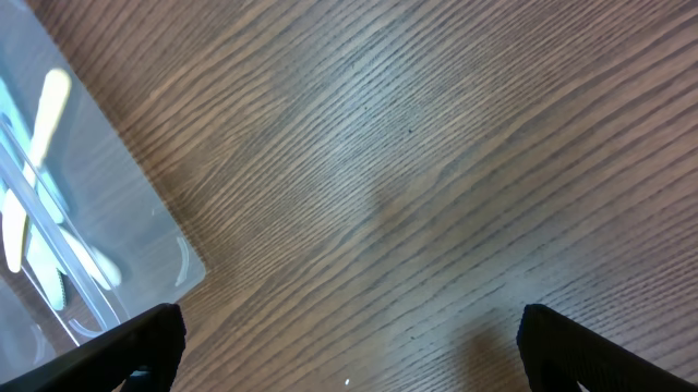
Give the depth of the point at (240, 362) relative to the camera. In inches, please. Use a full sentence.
The photo places the point at (240, 362) at a depth of 11.0 inches.
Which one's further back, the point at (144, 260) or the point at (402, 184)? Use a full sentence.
Of the two, the point at (144, 260) and the point at (402, 184), the farther is the point at (144, 260).
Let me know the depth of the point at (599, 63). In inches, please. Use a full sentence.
The distance between the camera and the point at (599, 63) comes out to 7.8 inches.
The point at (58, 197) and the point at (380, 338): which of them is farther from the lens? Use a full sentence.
Between the point at (58, 197) and the point at (380, 338), the more distant from the lens is the point at (58, 197).
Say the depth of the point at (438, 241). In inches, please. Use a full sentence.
The range from the camera to the point at (438, 241) is 9.1 inches.
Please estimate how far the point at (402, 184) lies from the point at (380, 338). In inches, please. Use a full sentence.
The actual distance between the point at (402, 184) and the point at (380, 338) is close to 4.4 inches.
